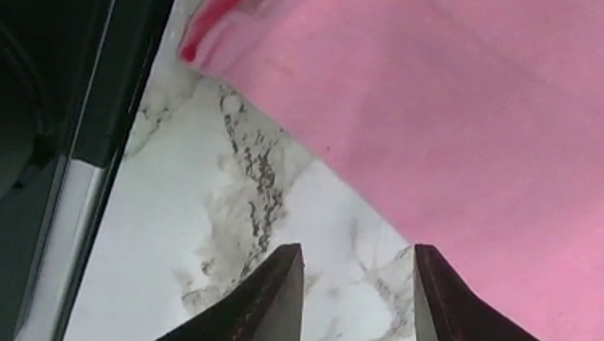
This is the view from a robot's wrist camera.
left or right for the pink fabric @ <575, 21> right
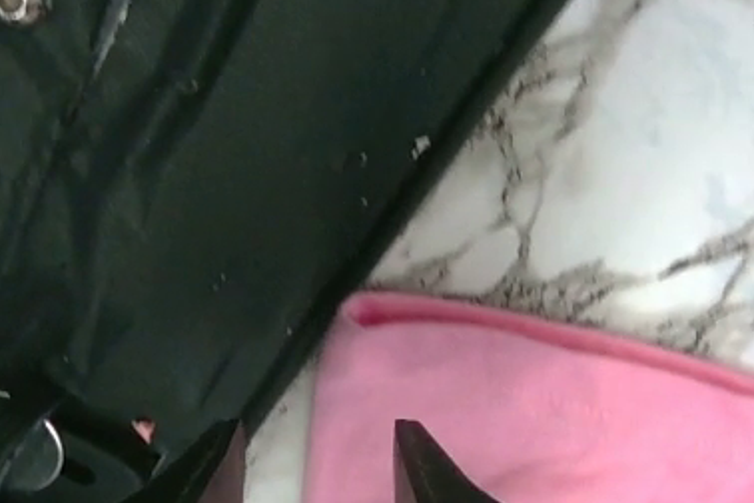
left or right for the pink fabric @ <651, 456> right
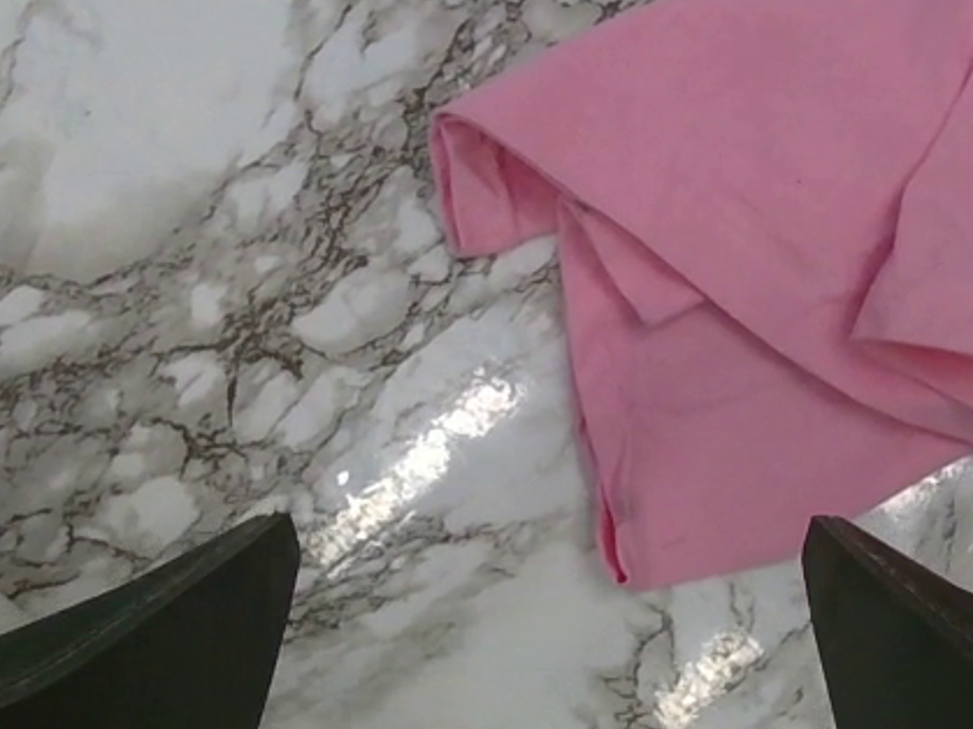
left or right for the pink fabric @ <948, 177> right
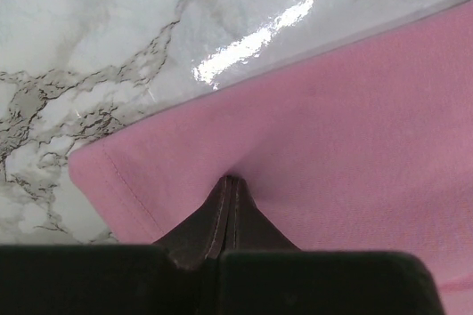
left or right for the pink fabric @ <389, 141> right
